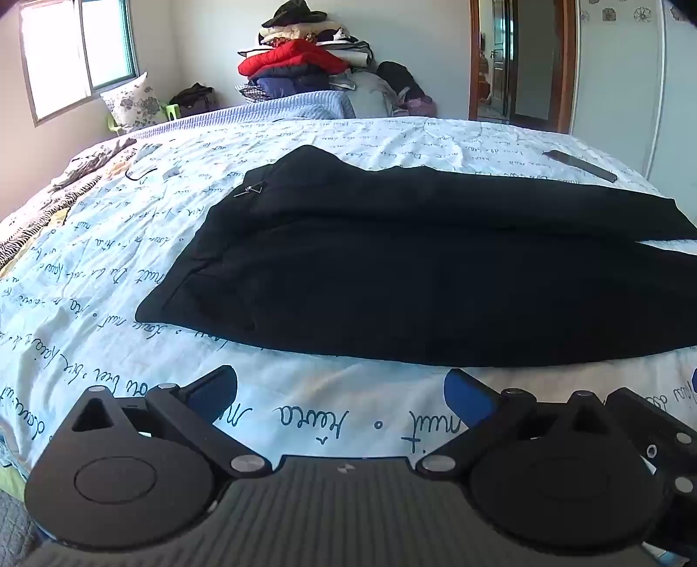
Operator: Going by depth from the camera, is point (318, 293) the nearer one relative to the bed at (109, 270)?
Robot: Yes.
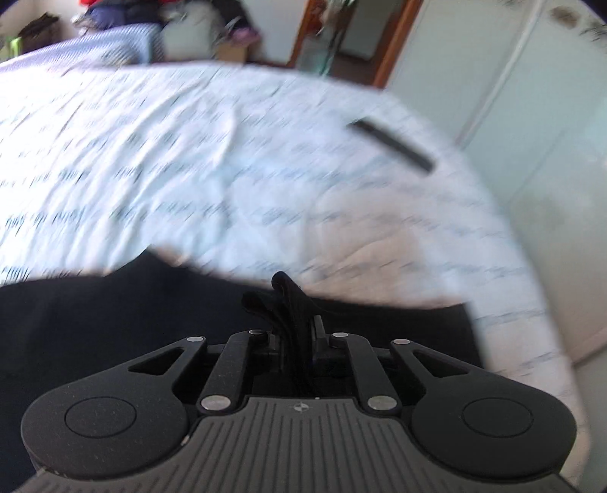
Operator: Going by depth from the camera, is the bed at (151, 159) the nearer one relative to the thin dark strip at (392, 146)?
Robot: Yes.
